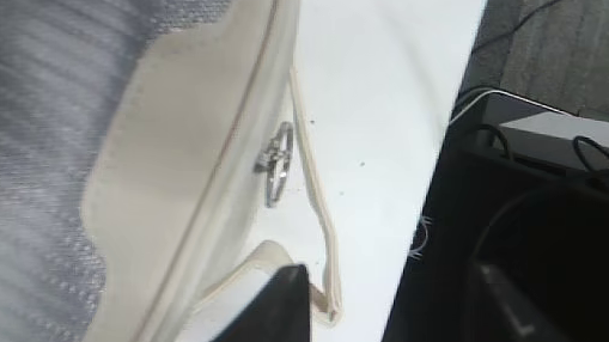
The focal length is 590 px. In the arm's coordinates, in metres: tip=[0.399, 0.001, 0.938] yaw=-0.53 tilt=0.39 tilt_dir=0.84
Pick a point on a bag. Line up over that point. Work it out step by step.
Bag: pixel (96, 121)
Going straight down, the gripper lands at: (353, 223)
Gap right in the image ≈ -0.071 m
Gap up in the image ≈ 0.042 m
Image right, in the arm's axes = (cos(yaw), sin(yaw)) = (cos(-0.53), sin(-0.53)) = (0.863, -0.506)
Image up, in the arm's axes = (-sin(yaw), cos(yaw)) = (0.506, 0.863)
Move = gap right × image right + gap up × image up = -0.071 × (0.863, -0.506) + 0.042 × (0.506, 0.863) = (-0.040, 0.072) m
New position = tip + move = (0.399, 0.001) + (-0.040, 0.072) = (0.359, 0.073) m
Distance to move = √((-0.040)² + 0.072²) = 0.082 m
Lined up to begin with (within 0.02 m)? 0.082 ≥ 0.02, so no
